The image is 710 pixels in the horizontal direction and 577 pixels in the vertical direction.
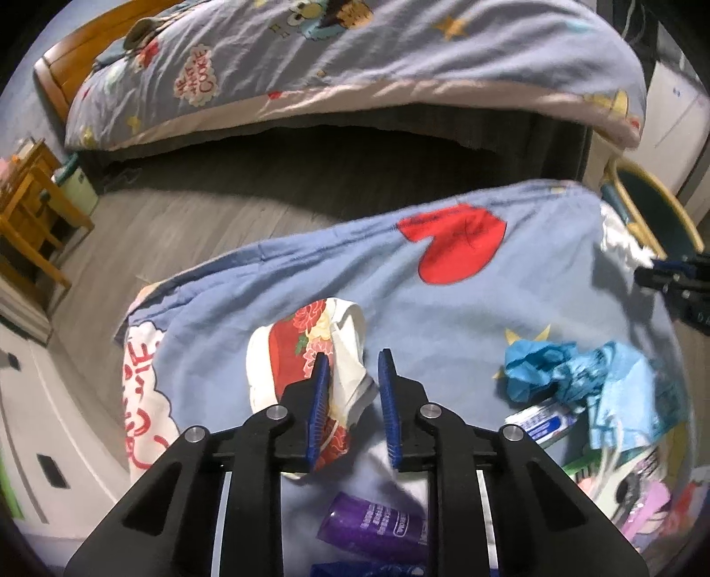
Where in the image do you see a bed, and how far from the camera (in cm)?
(355, 66), 31.0 cm

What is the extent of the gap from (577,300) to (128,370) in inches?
14.48

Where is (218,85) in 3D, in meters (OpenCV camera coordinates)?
(-0.282, -0.429, 0.390)

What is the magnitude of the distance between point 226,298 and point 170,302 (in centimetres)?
5.8

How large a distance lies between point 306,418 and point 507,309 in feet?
0.50

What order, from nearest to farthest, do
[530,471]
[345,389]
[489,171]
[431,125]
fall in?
[530,471] → [345,389] → [431,125] → [489,171]

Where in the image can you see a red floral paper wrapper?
(310, 350)

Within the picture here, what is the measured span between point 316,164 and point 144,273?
0.51m

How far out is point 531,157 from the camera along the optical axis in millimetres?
338

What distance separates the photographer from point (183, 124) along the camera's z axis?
19.15 inches

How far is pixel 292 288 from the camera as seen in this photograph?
0.18 metres

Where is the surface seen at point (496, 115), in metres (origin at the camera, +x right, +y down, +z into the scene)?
(0.216, -0.272, 0.312)

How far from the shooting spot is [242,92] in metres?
0.39

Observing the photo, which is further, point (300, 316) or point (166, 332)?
point (166, 332)

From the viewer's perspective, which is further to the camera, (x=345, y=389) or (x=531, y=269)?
(x=531, y=269)

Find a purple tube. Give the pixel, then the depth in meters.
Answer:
(372,523), 0.097 meters

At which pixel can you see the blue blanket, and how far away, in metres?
(510, 319), 0.163 metres

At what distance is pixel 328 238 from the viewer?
0.633 ft

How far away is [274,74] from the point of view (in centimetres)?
35.5

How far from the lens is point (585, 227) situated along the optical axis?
7.49 inches

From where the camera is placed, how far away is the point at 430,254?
0.18 meters
